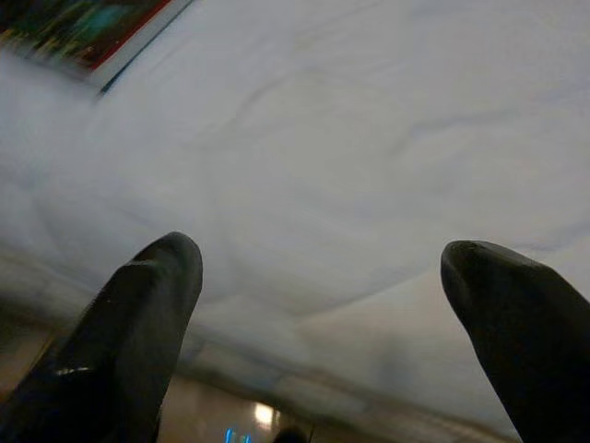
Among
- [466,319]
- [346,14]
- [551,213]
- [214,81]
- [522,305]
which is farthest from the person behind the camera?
[346,14]

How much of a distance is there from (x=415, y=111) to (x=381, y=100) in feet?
0.077

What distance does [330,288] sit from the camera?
0.206m

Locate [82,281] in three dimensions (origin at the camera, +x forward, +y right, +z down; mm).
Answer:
(247, -140, 41)

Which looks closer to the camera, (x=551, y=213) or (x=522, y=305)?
(x=522, y=305)

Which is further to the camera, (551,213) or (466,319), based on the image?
(551,213)

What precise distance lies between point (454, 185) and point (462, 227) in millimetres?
27

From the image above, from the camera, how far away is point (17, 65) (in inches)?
9.85

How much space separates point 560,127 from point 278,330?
21.7 centimetres

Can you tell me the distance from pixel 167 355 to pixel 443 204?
0.181 m

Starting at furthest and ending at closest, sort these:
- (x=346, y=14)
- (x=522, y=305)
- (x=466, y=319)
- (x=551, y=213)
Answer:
1. (x=346, y=14)
2. (x=551, y=213)
3. (x=466, y=319)
4. (x=522, y=305)

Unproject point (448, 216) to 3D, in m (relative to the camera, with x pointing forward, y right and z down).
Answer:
(0.212, 0.087, -0.002)

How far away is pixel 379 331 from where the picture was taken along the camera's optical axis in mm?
201

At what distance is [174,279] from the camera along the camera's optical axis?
8.2 cm

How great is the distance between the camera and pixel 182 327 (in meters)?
0.089

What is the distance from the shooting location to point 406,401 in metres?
0.204

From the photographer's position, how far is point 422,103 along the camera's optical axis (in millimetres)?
246

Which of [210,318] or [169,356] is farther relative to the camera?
[210,318]

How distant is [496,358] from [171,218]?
0.610ft

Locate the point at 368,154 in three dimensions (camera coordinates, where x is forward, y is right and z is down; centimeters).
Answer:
(22.9, 4.5, -4.0)

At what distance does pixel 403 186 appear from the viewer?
219 millimetres

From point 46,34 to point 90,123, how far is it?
8.0cm

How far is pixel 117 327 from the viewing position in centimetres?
6.1
